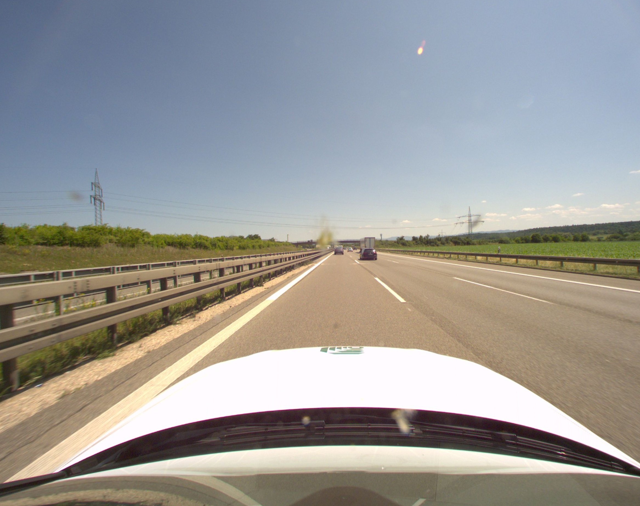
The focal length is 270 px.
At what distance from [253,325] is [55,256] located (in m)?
36.3

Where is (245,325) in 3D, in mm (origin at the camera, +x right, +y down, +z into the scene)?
(-1436, 1405, 5396)

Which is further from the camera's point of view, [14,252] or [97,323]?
[14,252]

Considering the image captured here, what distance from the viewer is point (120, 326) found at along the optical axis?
5.51m

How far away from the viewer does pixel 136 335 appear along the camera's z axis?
4.97 m

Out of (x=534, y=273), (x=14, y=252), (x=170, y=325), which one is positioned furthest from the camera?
(x=14, y=252)

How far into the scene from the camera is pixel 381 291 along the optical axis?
894 centimetres

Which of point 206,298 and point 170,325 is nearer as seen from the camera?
point 170,325

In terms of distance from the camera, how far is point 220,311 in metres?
6.90

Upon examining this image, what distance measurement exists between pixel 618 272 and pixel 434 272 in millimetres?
7878

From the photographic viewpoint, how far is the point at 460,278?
38.4 ft

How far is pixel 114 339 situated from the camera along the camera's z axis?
15.1ft

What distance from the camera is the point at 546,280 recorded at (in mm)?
10348

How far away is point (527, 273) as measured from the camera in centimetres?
1294

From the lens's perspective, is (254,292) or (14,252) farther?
(14,252)

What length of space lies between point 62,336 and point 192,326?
90.2 inches

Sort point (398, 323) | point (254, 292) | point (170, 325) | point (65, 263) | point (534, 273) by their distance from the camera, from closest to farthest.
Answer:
point (398, 323)
point (170, 325)
point (254, 292)
point (534, 273)
point (65, 263)

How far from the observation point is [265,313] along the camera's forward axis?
6.41 meters

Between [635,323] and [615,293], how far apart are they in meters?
4.11

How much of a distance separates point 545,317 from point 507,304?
115cm

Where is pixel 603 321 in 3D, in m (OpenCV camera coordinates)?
(5.42, 1.30, 4.74)

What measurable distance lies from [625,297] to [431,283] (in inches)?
211

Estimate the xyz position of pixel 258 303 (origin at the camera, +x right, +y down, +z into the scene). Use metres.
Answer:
(-1.66, 1.37, 7.52)
